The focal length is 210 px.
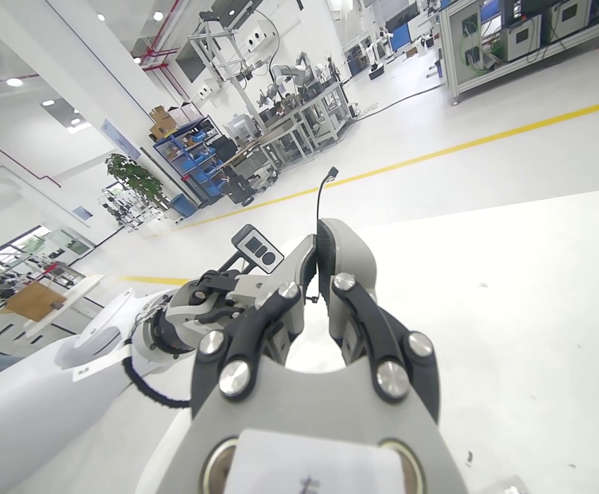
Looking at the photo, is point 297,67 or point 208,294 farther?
point 297,67

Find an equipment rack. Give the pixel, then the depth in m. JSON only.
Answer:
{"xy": [510, 42], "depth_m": 2.130}

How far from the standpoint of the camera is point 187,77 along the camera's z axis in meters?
5.650

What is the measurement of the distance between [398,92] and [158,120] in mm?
4747

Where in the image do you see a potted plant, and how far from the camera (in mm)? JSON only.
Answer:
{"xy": [134, 178], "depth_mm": 4519}

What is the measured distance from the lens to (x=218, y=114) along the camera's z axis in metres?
5.126

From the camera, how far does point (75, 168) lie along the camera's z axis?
507.2 cm

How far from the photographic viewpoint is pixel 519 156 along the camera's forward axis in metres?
1.463

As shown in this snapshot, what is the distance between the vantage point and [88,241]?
541.8 cm

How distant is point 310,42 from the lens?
4.645 m

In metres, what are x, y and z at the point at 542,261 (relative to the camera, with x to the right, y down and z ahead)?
(0.332, 0.045, 0.308)

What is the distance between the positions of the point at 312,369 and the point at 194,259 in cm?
319.9

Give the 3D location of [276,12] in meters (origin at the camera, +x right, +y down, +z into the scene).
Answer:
(-0.910, -4.824, 4.612)

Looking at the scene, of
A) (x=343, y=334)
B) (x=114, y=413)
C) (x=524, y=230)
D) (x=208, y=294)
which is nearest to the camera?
(x=343, y=334)

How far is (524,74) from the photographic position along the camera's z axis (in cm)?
228.7

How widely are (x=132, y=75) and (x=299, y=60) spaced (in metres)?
3.253

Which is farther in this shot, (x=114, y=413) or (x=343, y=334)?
(x=114, y=413)

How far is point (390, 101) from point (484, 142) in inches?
111.79

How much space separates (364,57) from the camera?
537.5 cm
